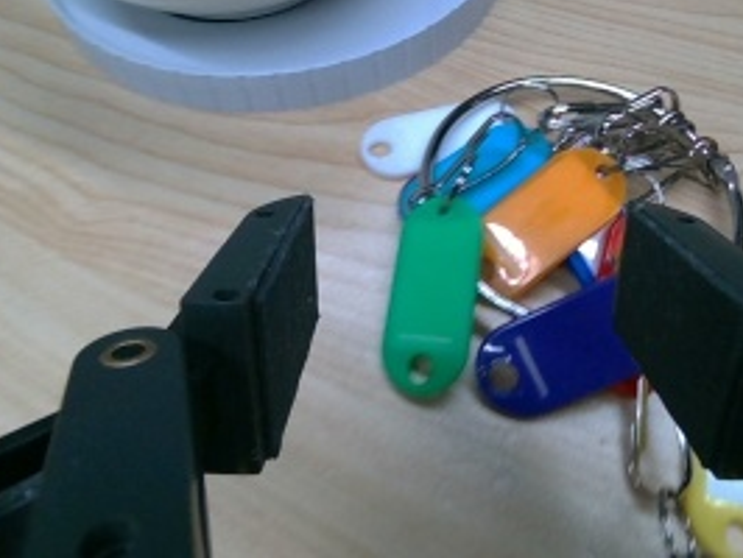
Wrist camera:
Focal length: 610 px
[INFO] the green tag located at (437,260) width across (millimeters): 20
[INFO] the green tag located at (437,260) longest dimension (millimeters): 48
[INFO] the blue tag located at (551,355) camera range (millimeters): 133
